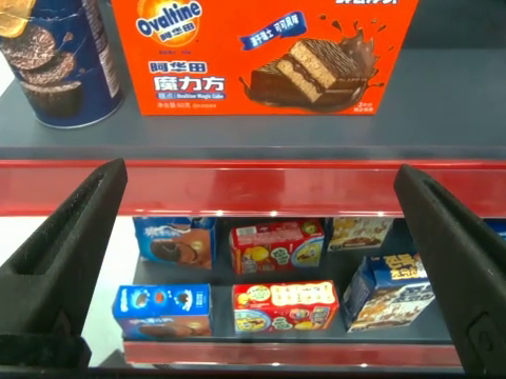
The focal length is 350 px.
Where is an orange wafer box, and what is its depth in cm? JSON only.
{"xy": [258, 53], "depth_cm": 21.8}
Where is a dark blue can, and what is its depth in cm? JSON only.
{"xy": [59, 58], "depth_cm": 21.6}
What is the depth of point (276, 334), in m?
0.534
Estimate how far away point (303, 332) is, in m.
0.535
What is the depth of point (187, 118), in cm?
25.2
